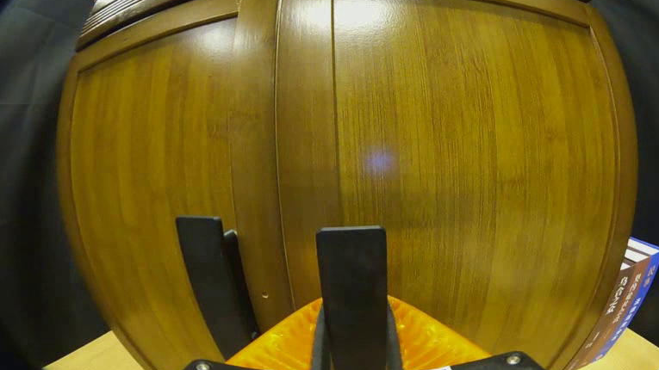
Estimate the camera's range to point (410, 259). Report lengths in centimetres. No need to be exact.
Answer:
16 centimetres
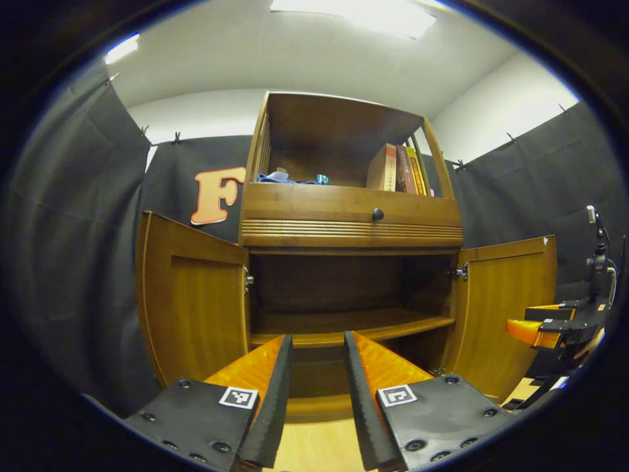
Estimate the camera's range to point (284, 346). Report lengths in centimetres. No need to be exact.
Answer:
12 centimetres
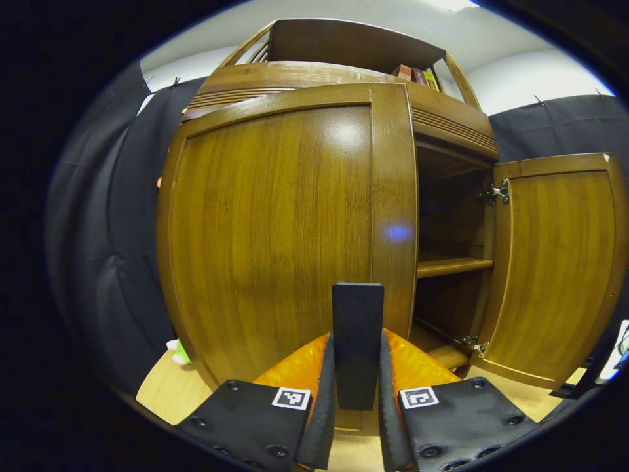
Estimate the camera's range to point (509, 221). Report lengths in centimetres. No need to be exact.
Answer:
26 centimetres
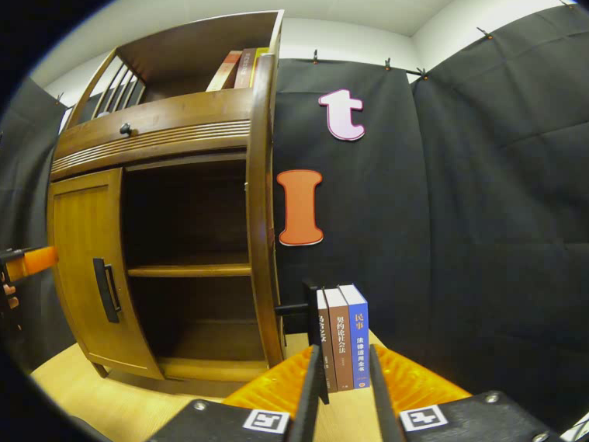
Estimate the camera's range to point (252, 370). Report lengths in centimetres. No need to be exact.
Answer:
50 centimetres
